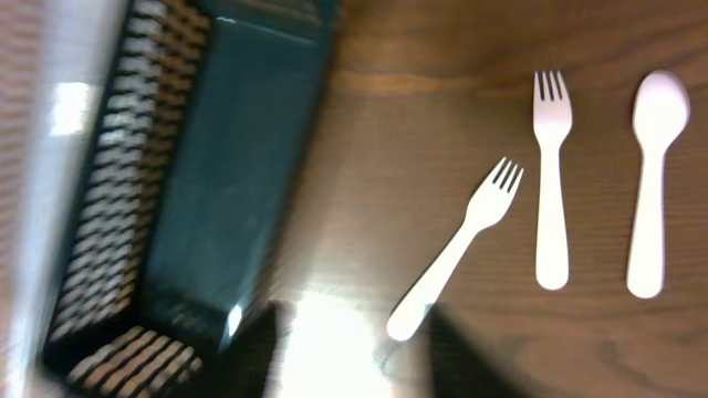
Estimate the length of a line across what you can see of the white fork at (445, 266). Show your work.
True span ~ 16.3 cm
Opposite edges: (396, 339), (516, 165)
Span in the image = sqrt((516 - 396)**2 + (339 - 165)**2) = 211 px
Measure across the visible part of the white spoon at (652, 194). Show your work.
True span ~ 16.4 cm
Opposite edges: (643, 298), (665, 71)
Span in the image = sqrt((665 - 643)**2 + (298 - 71)**2) = 228 px
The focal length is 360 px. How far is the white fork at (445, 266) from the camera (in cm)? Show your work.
Distance from the camera = focal length * true span / span in the image = 360 * 16.3 / 211 = 27.8 cm
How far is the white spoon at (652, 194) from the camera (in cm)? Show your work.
Distance from the camera = focal length * true span / span in the image = 360 * 16.4 / 228 = 25.9 cm
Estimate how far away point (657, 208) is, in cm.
25.7
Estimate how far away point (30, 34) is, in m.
0.315
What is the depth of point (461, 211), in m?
0.274
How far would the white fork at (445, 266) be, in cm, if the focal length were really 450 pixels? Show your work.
Distance from the camera = focal length * true span / span in the image = 450 * 16.3 / 211 = 34.8 cm
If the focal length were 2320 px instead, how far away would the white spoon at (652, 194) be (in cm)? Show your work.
Distance from the camera = focal length * true span / span in the image = 2320 * 16.4 / 228 = 166.9 cm
